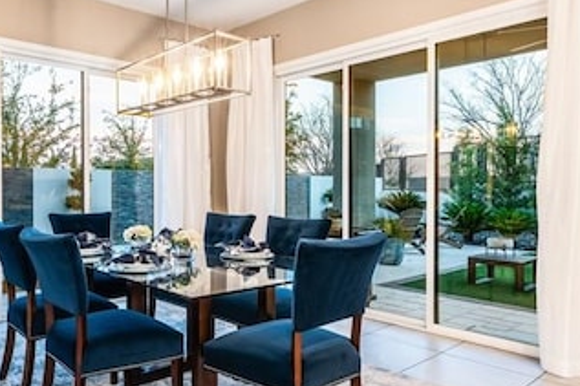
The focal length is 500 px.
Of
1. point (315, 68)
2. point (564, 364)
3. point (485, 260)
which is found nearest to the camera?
point (564, 364)

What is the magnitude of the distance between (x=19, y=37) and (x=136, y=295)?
8.92 ft

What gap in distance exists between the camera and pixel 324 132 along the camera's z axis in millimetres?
5028

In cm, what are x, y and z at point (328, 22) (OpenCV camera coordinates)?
(32, -159, 478)

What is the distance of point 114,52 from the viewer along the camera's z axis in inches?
186

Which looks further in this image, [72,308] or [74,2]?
[74,2]

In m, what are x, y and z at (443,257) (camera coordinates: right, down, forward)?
(1.18, 0.51, 4.22)

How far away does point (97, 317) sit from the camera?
240cm

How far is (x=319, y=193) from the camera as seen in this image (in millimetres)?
5076

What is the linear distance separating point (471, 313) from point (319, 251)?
8.56 feet

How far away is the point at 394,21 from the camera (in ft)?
14.2

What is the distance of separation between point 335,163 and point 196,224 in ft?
5.18

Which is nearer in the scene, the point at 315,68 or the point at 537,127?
the point at 537,127

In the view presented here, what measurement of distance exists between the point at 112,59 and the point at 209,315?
10.7 feet

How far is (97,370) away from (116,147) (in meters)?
3.20

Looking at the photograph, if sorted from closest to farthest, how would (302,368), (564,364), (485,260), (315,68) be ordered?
1. (302,368)
2. (564,364)
3. (485,260)
4. (315,68)

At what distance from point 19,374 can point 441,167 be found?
3.42 m

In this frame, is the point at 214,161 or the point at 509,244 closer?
the point at 509,244

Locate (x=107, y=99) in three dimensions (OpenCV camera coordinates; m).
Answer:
(-1.86, -0.94, 4.79)

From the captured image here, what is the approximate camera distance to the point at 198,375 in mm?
2404

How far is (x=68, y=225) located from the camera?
12.1ft

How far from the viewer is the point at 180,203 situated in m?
5.17

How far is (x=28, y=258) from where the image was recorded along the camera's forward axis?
2506 mm
